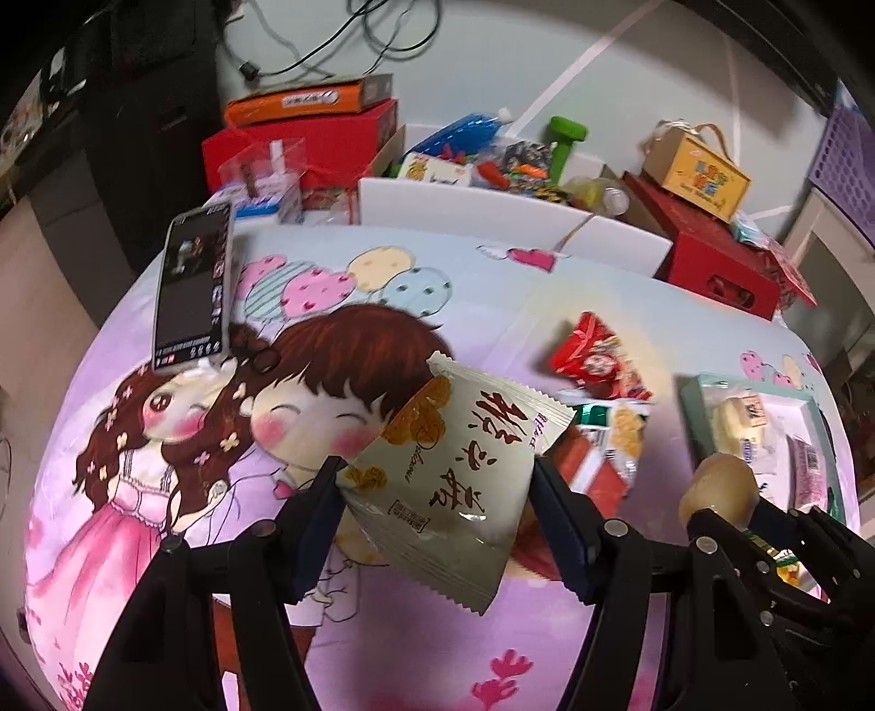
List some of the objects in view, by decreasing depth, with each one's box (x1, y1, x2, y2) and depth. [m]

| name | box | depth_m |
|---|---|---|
| blue plastic bottle | [409, 108, 512, 157] | 0.463 |
| red cardboard box | [202, 99, 398, 192] | 0.392 |
| white open box | [359, 125, 671, 277] | 0.353 |
| light green tray | [680, 373, 846, 525] | 0.228 |
| black smartphone | [152, 202, 233, 372] | 0.219 |
| red candy wrapper | [550, 312, 652, 400] | 0.205 |
| red snack packet | [511, 428, 628, 581] | 0.129 |

